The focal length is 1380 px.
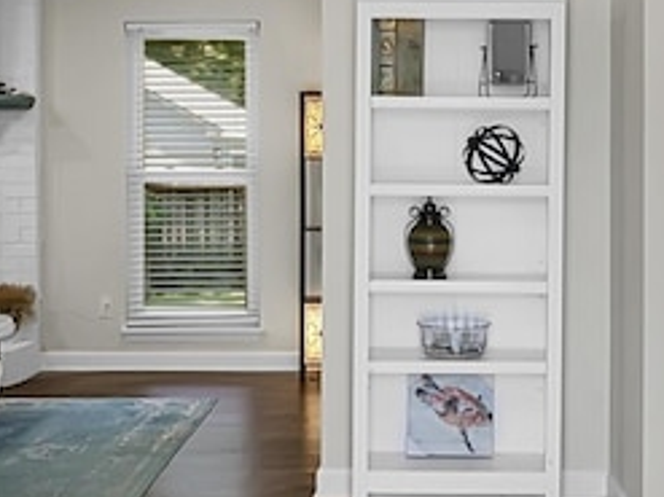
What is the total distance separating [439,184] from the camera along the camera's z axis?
16.7ft

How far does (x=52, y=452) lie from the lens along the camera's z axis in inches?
249

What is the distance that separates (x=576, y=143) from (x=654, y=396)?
118cm

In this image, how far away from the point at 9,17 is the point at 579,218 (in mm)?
4463

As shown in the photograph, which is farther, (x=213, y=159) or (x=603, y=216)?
(x=213, y=159)

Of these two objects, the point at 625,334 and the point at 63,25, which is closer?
the point at 625,334

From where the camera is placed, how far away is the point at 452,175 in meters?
5.33

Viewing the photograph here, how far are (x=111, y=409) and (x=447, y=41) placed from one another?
123 inches

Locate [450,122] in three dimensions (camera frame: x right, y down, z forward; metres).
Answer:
(0.46, -0.49, 5.29)

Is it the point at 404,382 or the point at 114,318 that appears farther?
the point at 114,318

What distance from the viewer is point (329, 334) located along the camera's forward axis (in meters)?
5.39

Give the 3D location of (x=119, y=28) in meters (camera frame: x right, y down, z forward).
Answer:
(-1.31, -1.37, 8.61)

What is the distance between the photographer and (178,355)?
876 cm

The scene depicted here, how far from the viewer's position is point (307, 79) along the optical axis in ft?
28.3

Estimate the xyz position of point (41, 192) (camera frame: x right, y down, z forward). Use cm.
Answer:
(-179, -35, 864)

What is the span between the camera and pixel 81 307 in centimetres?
876

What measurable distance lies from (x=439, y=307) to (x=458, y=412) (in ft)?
1.35

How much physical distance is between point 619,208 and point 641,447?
0.95 m

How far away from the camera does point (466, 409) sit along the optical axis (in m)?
5.34

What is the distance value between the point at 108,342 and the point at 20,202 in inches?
40.6

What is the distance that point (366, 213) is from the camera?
5.10 m
